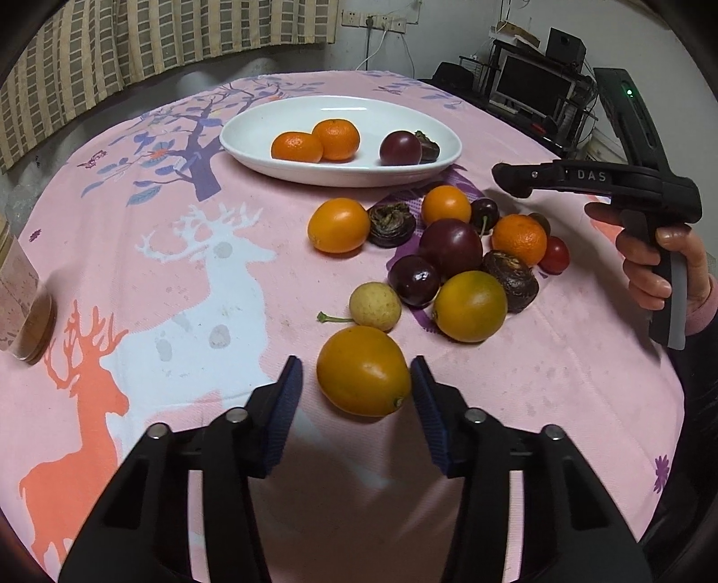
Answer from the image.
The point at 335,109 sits 32.5 cm from the camera.
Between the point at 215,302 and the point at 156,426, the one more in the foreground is the point at 156,426.
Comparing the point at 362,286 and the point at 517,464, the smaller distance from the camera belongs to the point at 517,464.
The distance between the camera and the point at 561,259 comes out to 17.2 cm.
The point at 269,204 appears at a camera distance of 19.9 cm.
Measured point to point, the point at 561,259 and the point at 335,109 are 33.8 cm apart.
